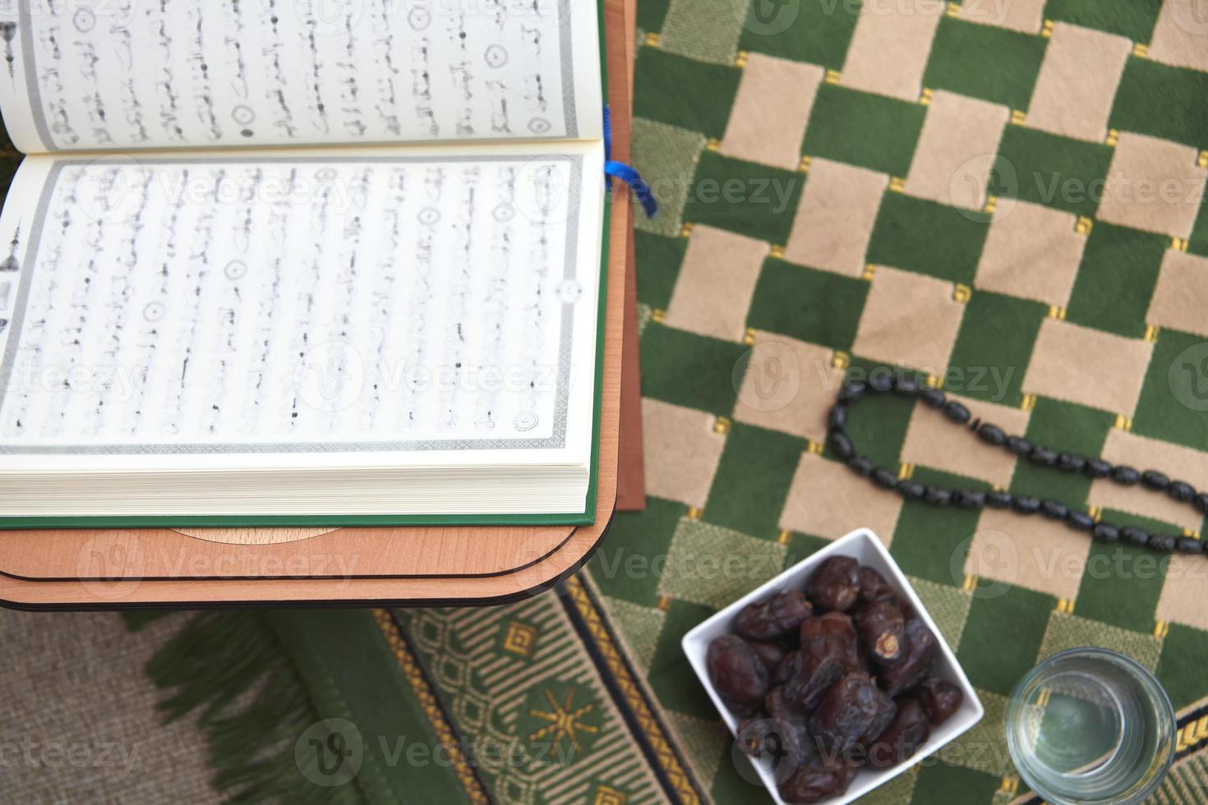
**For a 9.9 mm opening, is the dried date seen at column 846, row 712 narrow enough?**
Nope

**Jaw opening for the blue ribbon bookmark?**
Approximately 7 mm

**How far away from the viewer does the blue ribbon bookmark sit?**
Approximately 458 mm

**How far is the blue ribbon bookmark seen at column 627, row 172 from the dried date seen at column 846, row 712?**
Approximately 233 mm

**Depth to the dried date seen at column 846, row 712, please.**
Approximately 510 mm

